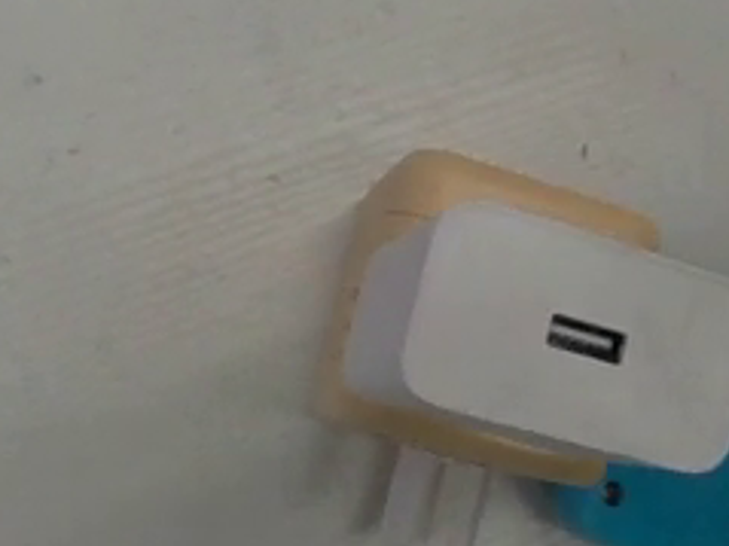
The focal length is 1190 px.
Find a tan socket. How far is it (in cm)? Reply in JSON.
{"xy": [431, 181], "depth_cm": 23.2}
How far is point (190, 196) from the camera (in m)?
0.273
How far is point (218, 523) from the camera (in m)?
0.272
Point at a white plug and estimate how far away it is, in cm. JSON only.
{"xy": [504, 318], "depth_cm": 17.5}
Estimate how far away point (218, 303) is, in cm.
27.4
